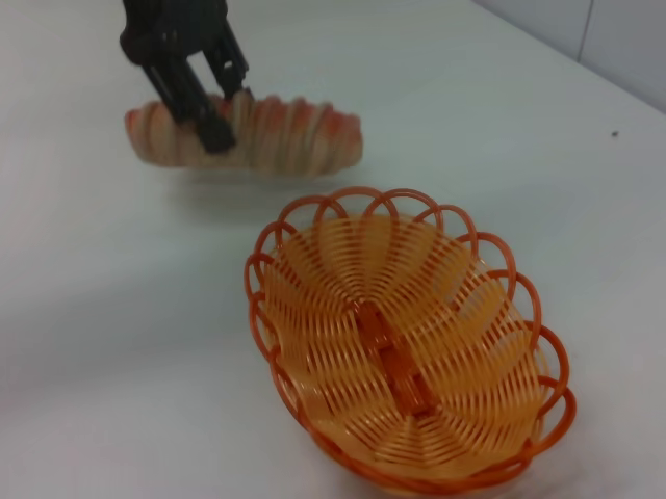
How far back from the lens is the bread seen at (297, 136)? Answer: 14.4 in or so.
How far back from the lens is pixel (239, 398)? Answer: 11.7 in or so.
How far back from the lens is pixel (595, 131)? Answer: 18.6 in or so.
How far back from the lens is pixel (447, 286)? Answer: 12.5 in or so.
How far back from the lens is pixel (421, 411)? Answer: 10.7 in or so.
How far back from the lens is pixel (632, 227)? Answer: 15.2 in or so.
